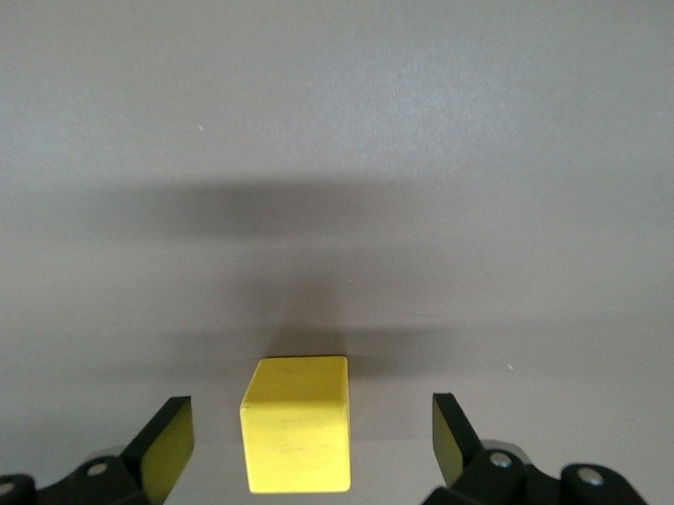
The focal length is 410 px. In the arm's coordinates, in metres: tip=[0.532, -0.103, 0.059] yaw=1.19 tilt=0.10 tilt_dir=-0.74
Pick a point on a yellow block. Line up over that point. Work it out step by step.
Yellow block: at (296, 400)
Going straight down, the gripper lands at: (323, 336)
Gap right in the picture ≈ -0.010 m
Gap up in the picture ≈ -0.013 m
Picture right, in the arm's axes = (cos(yaw), sin(yaw)) = (cos(1.19), sin(1.19)) = (0.372, 0.928)
Picture up, in the arm's axes = (-sin(yaw), cos(yaw)) = (-0.928, 0.372)
Move = gap right × picture right + gap up × picture up = -0.010 × (0.372, 0.928) + (-0.013) × (-0.928, 0.372) = (0.008, -0.014) m
New position = tip + move = (0.532, -0.103) + (0.008, -0.014) = (0.540, -0.117) m
Distance to move = √(0.008² + (-0.014)²) = 0.016 m
Already lined up (within 0.02 m)? 0.016 < 0.02, so yes
